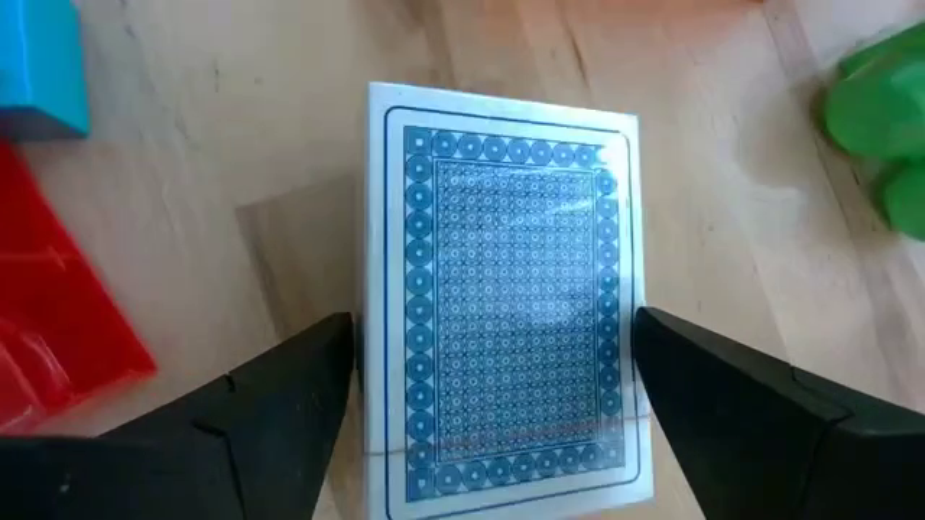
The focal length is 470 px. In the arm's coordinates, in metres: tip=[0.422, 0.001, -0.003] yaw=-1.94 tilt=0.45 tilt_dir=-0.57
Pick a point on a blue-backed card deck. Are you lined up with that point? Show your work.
Blue-backed card deck: pixel (509, 405)
Going straight down, the gripper lands at: (505, 337)
Error right in the image ~ -0.002 m
Error up in the image ~ -0.012 m
Image right, in the arm's axes = (cos(yaw), sin(yaw)) = (cos(-1.94), sin(-1.94)) = (-0.361, -0.933)
Image up, in the arm's axes = (-sin(yaw), cos(yaw)) = (0.933, -0.361)
Move = error right * image right + error up * image up = -0.002 * (-0.361, -0.933) + (-0.012) * (0.933, -0.361) = (-0.010, 0.006) m
Goal = tip + move = (0.422, 0.001) + (-0.010, 0.006) = (0.412, 0.007) m
Length of the move = sqrt((-0.010)**2 + 0.006**2) = 0.012 m
Lined up (within 0.02 m)? 0.012 < 0.02, so yes
